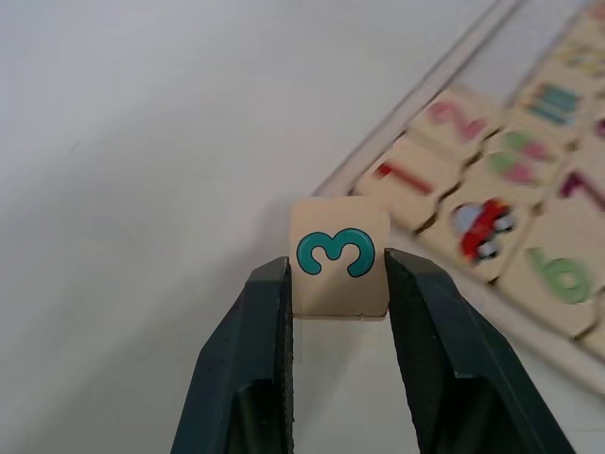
Which of the two, point (603, 167) or the matt pale-wood tile seen at (340, 271), is further from the camera? Answer: point (603, 167)
Give the depth of point (234, 347) relative to the camera. Give it in inches. Answer: 2.5
hey which is further back, point (433, 202) or point (286, 324) Answer: point (433, 202)
I need to know which of point (537, 319) and point (587, 166) is farther from the camera. Answer: point (587, 166)
Compute the depth of point (601, 403) in camera coordinates. Give it in inches. Answer: 4.2
